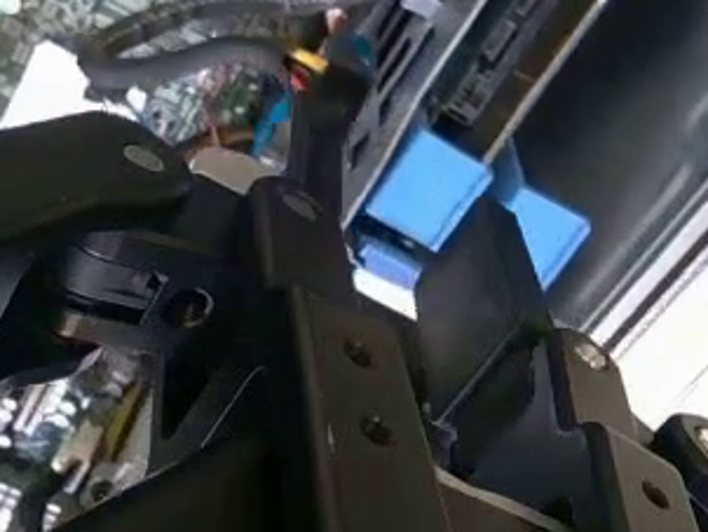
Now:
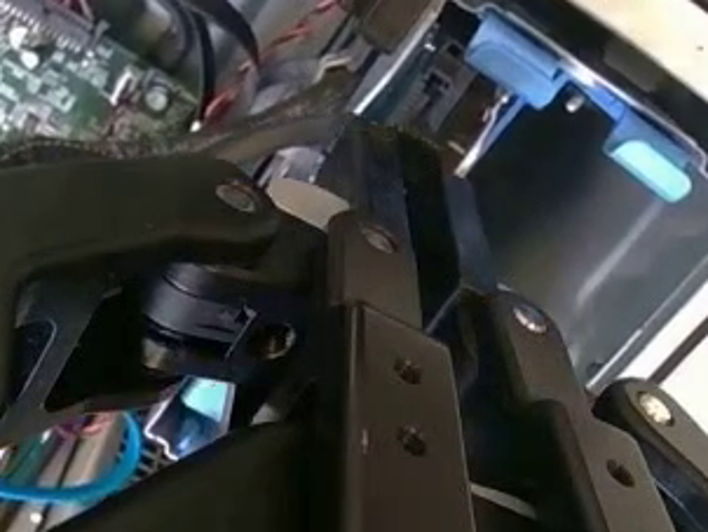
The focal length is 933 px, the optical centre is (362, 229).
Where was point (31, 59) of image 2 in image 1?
out of view
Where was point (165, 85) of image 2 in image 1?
out of view
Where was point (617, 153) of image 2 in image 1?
out of view
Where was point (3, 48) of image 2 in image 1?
out of view
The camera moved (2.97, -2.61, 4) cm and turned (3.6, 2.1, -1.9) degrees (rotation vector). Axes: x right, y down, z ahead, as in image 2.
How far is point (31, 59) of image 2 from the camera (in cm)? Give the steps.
Match in image 1: out of view, so can't triangulate
Depth by eye ≈ 30.1 cm
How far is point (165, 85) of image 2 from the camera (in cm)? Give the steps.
Match in image 1: out of view, so can't triangulate
Depth by eye ≈ 30.5 cm
